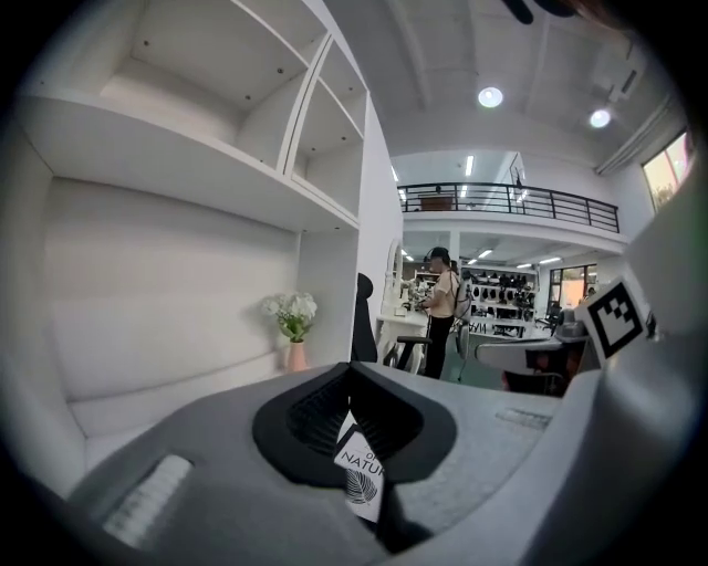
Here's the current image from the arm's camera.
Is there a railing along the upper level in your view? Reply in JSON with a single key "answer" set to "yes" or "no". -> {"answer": "yes"}
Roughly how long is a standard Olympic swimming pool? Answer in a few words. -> 50 metres long
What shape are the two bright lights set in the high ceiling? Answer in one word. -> Round
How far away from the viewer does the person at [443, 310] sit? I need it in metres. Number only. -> 1.55
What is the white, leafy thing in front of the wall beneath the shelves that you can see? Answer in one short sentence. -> It is a bunch of white flowers with green leaves.
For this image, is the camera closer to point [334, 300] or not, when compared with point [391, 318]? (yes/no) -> yes
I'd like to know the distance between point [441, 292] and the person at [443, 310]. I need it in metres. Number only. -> 0.18
